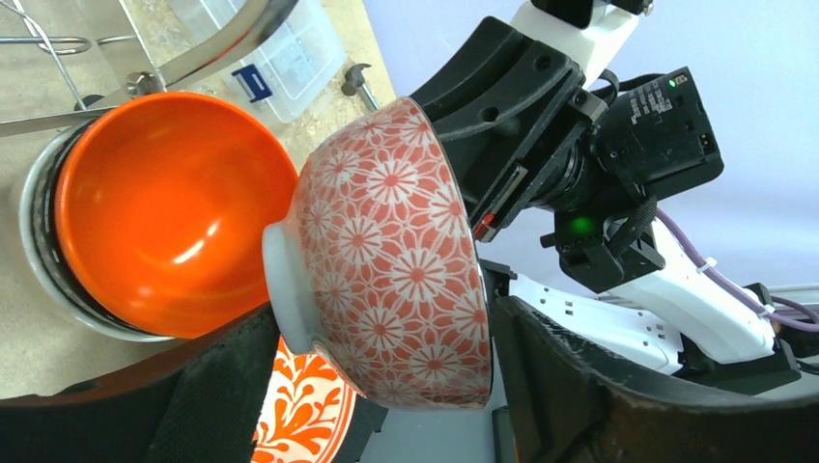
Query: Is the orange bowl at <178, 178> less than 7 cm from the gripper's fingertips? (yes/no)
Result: No.
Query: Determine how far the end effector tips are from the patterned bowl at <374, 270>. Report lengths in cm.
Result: Roughly 4.6 cm.
